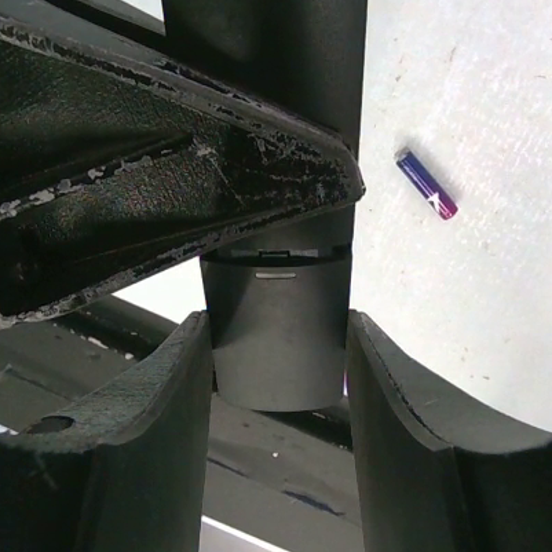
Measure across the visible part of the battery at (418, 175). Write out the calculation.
Physical size ≈ 4.6 cm
Opposite edges: (398, 151), (452, 216)
Size in the image = √((452 − 398)² + (216 − 151)²) = 85 px
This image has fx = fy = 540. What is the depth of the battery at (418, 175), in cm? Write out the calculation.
Distance from the camera = focal length × physical size ÷ size in the image = 540 × 4.6 ÷ 85 = 29.2 cm
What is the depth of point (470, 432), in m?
0.07
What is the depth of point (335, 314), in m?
0.14
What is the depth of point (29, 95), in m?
0.10
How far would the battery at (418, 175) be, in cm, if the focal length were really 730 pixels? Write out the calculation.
Distance from the camera = focal length × physical size ÷ size in the image = 730 × 4.6 ÷ 85 = 39.5 cm
